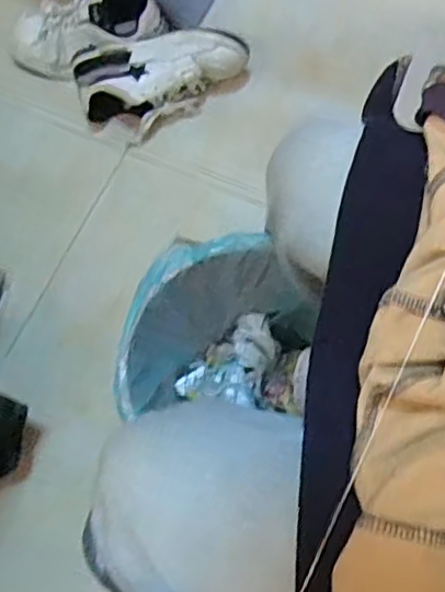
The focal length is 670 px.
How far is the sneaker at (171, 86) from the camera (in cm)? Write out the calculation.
Edge pixels: (78, 94), (249, 59)
True size across the line of sight ≈ 27.4 cm
Size in the image = √((249 - 78)² + (94 - 59)²) = 175 px
Depth = focal length × true size / size in the image = 670 × 27.4 / 175 = 104.9 cm
